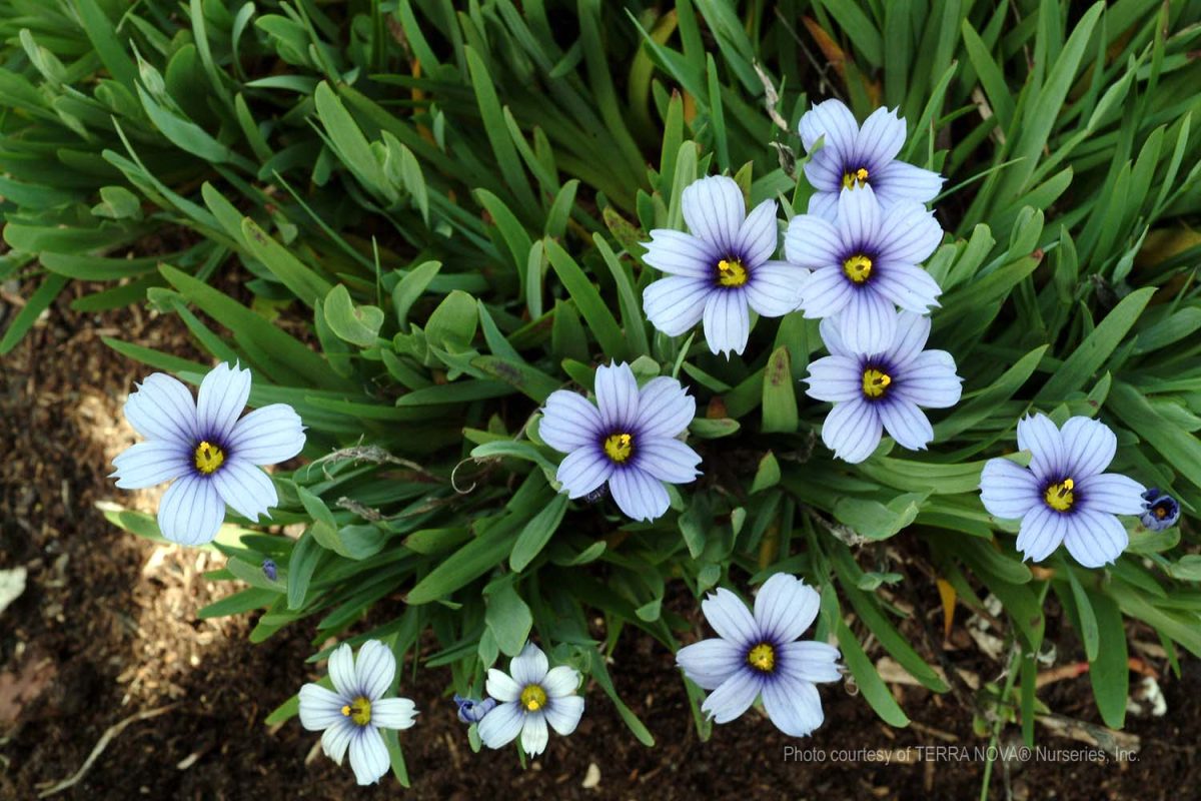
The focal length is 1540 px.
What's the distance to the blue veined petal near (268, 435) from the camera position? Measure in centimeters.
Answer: Roughly 19.7 cm.
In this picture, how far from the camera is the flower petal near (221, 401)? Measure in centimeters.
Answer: I'd estimate 20.0 cm.
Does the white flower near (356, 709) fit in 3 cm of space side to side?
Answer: yep
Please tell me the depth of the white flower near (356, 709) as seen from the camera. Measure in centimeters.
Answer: Its depth is about 22.1 cm.
